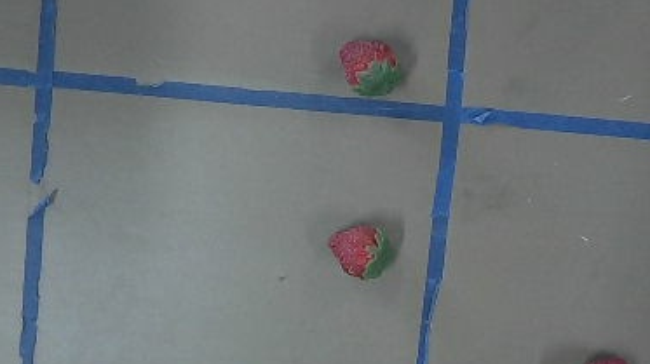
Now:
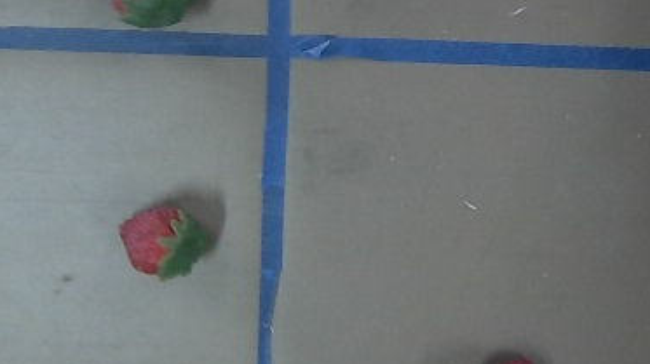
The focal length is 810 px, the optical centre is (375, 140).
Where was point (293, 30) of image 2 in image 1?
[464, 103]
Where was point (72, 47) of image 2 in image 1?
[305, 108]
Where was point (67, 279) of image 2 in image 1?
[282, 278]
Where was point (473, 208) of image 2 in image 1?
[585, 240]
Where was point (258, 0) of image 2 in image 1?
[441, 81]
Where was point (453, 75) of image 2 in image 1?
[577, 142]
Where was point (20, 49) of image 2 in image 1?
[268, 107]
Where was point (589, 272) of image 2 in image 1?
out of view
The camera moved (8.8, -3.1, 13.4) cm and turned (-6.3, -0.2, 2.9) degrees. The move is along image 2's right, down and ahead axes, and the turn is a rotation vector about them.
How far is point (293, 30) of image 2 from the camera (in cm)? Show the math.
Match in image 1: (464, 103)
Lens distortion: small
Corrected for the turn = (464, 103) rotated by (6.3, 0.2, -2.9) degrees = (464, 8)
Shift in x = 464 - 293 = 171 px
Pixels from centre = 464 - 375 = 89 px
Depth = (focal length × move right - pixels from centre × move ahead) / shift = (810 × 8.8 - 89 × 13.4) / 171 = (7128 - 1192.6) / 171 = 5935.4 / 171 = 34.7 cm
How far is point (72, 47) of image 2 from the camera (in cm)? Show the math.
Match in image 1: (305, 108)
Lens distortion: small
Corrected for the turn = (305, 108) rotated by (6.3, 0.2, -2.9) degrees = (303, 22)
Shift in x = 303 - 72 = 231 px
Pixels from centre = 303 - 375 = -72 px
Depth = (focal length × move right - pixels from centre × move ahead) / shift = (810 × 8.8 - (-72) × 13.4) / 231 = (7128 - (-964.8)) / 231 = 8092.8 / 231 = 35.0 cm
